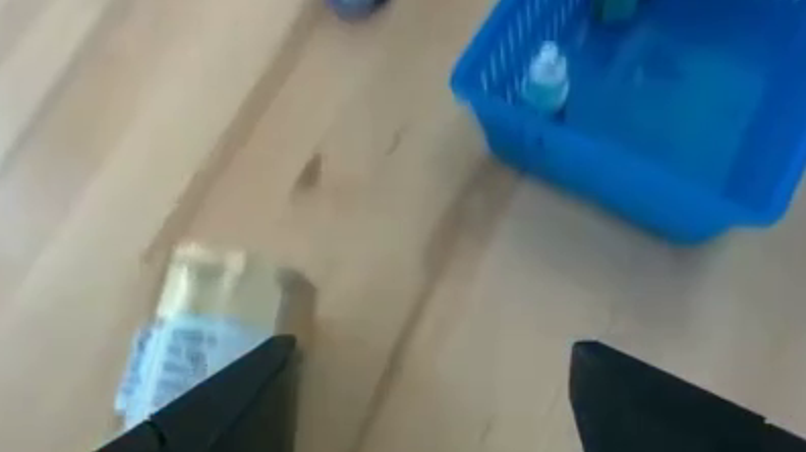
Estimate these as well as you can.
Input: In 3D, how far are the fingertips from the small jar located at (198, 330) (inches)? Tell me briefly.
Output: 4.5 in from the fingertips.
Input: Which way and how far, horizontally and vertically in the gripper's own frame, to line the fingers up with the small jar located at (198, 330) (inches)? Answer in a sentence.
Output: Move the gripper 2.6 in to the left and 1.5 in down.
